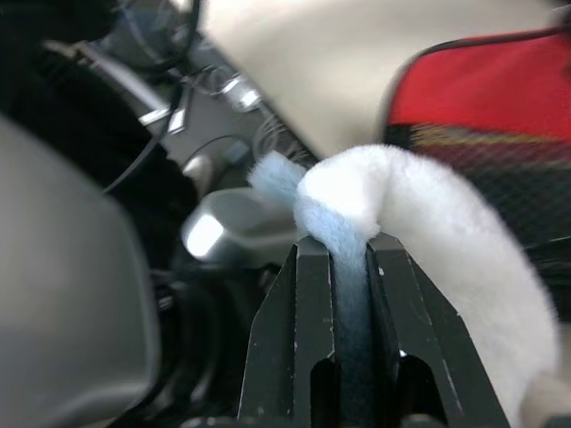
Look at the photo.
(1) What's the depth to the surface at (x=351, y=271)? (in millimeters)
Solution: 80 mm
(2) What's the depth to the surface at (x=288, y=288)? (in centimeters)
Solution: 7.3 cm
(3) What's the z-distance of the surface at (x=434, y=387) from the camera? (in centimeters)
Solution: 5.7 cm
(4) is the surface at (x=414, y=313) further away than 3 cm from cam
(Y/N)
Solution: Y
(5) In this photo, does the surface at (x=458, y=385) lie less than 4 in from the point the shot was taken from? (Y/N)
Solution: Y
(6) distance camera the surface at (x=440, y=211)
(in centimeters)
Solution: 10.4 cm
